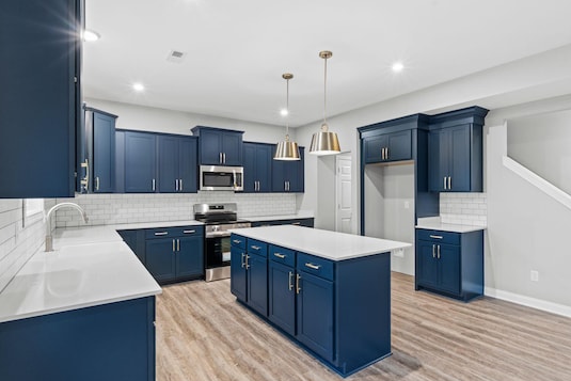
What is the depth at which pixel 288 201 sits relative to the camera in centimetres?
697

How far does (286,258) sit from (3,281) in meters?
1.93

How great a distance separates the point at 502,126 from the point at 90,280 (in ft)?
15.1

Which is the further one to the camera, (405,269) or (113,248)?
(405,269)

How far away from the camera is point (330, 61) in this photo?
3.54 m

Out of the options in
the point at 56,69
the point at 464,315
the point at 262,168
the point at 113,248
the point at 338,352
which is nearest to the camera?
the point at 56,69

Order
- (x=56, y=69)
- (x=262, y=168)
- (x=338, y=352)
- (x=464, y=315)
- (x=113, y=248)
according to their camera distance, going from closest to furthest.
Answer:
(x=56, y=69)
(x=338, y=352)
(x=113, y=248)
(x=464, y=315)
(x=262, y=168)

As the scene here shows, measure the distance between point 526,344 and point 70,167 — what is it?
12.3 feet

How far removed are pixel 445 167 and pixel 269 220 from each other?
2971 mm

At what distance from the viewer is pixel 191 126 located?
19.1 feet

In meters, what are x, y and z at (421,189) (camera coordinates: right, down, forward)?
(1.88, -0.02, 4.54)

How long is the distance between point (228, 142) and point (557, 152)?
5.08 m

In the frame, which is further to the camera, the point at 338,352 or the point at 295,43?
the point at 295,43

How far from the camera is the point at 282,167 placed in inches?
257

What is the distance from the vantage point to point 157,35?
302 cm

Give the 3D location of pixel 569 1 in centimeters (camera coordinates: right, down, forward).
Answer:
(207, -138, 235)

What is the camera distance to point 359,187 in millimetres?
5423

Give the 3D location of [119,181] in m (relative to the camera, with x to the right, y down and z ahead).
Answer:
(-2.43, -0.13, 4.98)

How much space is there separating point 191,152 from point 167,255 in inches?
67.2

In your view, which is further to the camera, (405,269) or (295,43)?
(405,269)

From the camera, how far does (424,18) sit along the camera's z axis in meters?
2.64

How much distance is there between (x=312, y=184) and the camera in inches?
260

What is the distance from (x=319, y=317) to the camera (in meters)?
2.63
